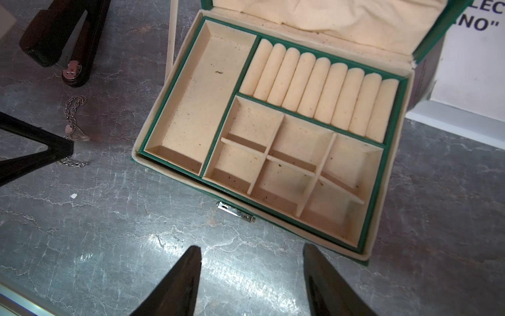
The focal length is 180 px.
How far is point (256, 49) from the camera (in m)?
0.187
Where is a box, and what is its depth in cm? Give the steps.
Pixel: (302, 172)
Edge pixels: (182, 45), (401, 128)
Size in pixels = √((401 - 182)² + (128 - 45)²) = 234 px
True size ≈ 22.5 cm
Distance = focal length × true size / size in pixels = 180 × 22.5 / 234 = 17.3 cm
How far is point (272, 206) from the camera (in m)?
0.157
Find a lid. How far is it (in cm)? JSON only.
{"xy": [402, 26], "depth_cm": 16.1}
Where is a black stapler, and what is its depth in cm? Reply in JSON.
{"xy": [60, 38], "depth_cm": 22.9}
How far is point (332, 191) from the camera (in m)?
0.164
